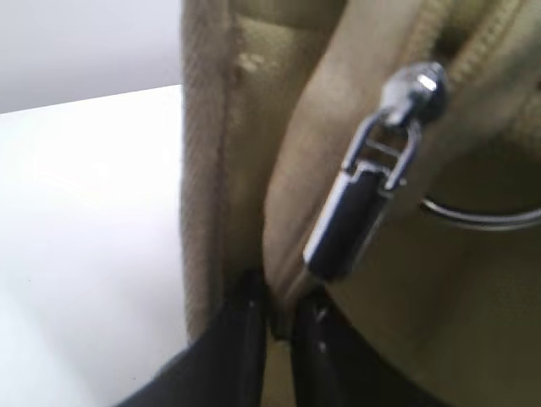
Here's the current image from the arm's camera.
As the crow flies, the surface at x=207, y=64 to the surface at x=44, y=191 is 0.21 metres.
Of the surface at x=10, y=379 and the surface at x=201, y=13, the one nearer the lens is the surface at x=201, y=13.
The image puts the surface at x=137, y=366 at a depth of 0.17 metres.
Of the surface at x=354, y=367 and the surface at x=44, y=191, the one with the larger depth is the surface at x=44, y=191.
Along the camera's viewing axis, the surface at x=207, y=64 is 0.08 metres out.
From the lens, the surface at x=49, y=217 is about 0.23 metres away.
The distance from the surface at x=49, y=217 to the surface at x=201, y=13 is 0.20 metres.
